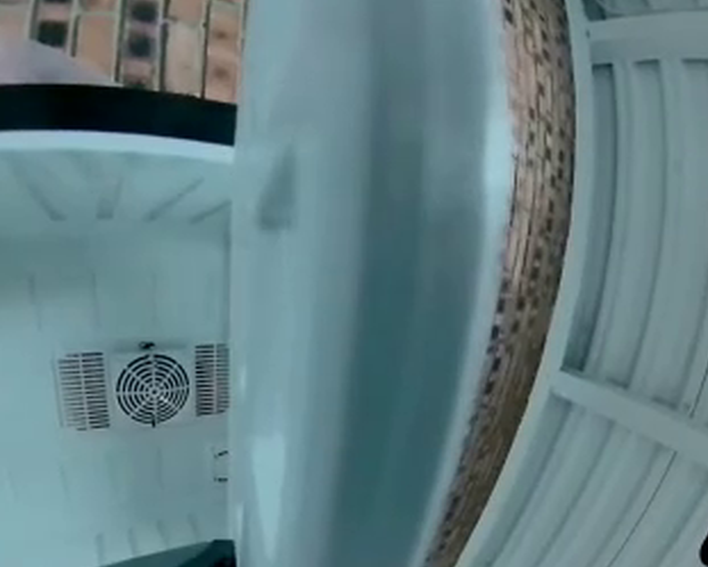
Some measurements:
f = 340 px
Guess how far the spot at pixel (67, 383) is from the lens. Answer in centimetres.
around 24.5cm

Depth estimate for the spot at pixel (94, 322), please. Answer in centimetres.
around 26.5cm

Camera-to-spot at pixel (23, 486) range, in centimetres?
around 20.2cm

